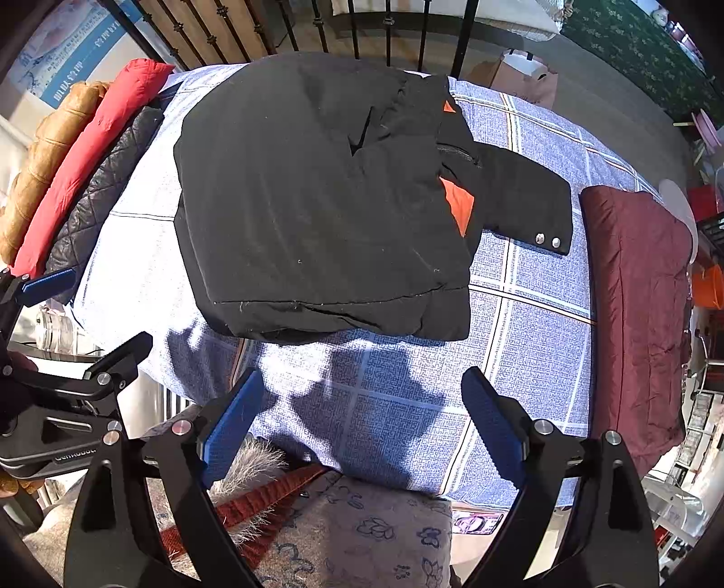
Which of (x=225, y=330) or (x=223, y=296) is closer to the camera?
(x=223, y=296)

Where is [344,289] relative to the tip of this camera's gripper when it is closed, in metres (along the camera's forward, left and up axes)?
(0.026, 0.010, 0.038)

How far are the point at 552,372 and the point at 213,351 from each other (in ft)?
1.303

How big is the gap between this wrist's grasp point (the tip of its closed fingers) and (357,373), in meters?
0.154

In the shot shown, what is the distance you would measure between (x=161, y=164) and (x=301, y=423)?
1.486 ft

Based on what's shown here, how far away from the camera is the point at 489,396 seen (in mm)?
87

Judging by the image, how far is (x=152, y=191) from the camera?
33.8 centimetres

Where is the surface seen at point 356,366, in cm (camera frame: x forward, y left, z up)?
(27.8, 0.3, -7.6)

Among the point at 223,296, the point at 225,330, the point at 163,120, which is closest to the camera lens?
the point at 223,296

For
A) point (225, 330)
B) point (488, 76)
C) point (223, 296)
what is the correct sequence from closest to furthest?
point (223, 296), point (225, 330), point (488, 76)

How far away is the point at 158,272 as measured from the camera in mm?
313

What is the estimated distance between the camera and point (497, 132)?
30.2 centimetres

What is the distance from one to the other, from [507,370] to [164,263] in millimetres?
451

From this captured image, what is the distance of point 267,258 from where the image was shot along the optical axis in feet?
0.498

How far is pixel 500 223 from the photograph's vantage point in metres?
0.272

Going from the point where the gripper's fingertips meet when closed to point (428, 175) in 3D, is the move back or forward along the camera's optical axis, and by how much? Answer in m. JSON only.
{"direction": "forward", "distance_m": 0.048}

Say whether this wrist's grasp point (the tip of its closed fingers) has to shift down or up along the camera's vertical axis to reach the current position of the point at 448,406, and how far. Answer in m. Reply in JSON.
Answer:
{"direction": "down", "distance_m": 0.083}

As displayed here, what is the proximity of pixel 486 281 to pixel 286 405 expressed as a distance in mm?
254

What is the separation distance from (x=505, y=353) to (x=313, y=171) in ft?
0.846

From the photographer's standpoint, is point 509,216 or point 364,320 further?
point 509,216

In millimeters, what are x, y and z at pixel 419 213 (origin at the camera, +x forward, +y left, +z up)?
(173, -39, 51)

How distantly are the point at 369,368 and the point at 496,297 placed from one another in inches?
6.12

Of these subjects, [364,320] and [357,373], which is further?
[357,373]

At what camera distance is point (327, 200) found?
5.71 inches

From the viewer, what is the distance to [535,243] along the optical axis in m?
0.266

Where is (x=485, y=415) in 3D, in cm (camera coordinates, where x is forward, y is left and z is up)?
(8.8, -4.7, -4.6)

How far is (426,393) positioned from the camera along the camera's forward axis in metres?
0.267
